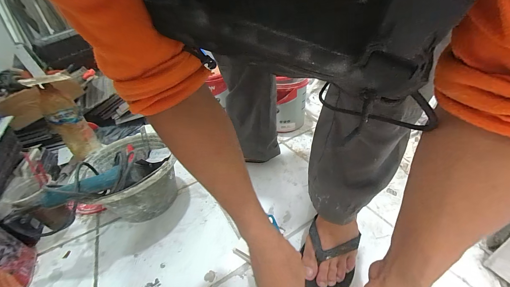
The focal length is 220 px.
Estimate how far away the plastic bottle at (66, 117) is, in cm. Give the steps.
Endpoints: (43, 84), (91, 152)
Actual span ≈ 26.9 cm
Apparent span = √((91 − 43)² + (152 − 84)²) = 83 px
Depth = focal length × actual span ÷ apparent span = 220 × 26.9 ÷ 83 = 71.3 cm
